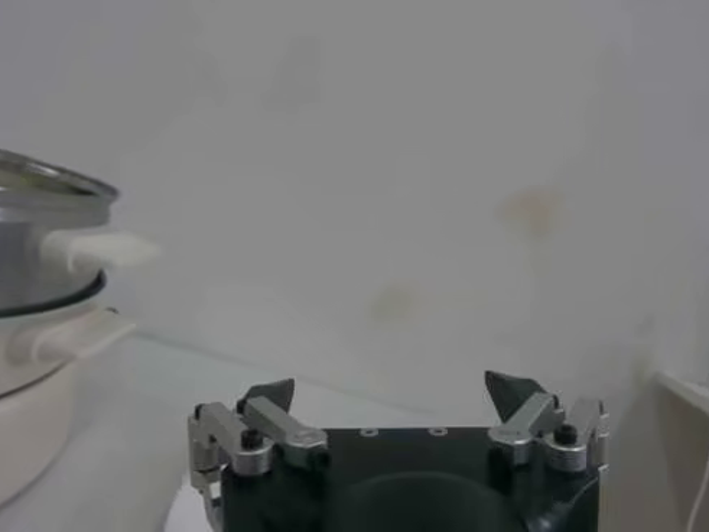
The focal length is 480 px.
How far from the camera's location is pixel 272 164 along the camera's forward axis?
2.154 ft

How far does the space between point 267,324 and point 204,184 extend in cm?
21.5

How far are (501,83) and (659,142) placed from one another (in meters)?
0.23

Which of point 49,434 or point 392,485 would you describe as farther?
point 49,434

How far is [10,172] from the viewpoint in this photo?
0.45 metres

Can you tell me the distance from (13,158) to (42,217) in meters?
0.21

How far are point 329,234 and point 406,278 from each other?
12.3 cm

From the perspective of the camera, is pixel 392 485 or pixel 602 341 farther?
pixel 602 341

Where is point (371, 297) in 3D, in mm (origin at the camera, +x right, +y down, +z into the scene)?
(25, 44, 673)

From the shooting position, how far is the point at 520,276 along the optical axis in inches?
26.22

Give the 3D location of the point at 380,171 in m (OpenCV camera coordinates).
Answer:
(0.036, -0.129, 0.652)

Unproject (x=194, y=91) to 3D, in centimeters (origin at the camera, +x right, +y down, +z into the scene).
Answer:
(-21.9, -23.8, 66.1)

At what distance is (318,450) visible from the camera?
145 millimetres

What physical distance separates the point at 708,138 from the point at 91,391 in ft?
2.74

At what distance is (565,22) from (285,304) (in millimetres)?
537

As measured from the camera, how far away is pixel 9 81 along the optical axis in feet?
2.19

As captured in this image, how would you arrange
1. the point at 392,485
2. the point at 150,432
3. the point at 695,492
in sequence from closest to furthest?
1. the point at 392,485
2. the point at 150,432
3. the point at 695,492

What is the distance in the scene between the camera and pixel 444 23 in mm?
629

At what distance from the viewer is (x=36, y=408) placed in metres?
0.33

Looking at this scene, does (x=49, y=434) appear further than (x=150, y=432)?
No

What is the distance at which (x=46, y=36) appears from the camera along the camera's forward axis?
2.187 ft

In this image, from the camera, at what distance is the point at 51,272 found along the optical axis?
301mm

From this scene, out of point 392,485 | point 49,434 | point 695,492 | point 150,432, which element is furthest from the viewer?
point 695,492
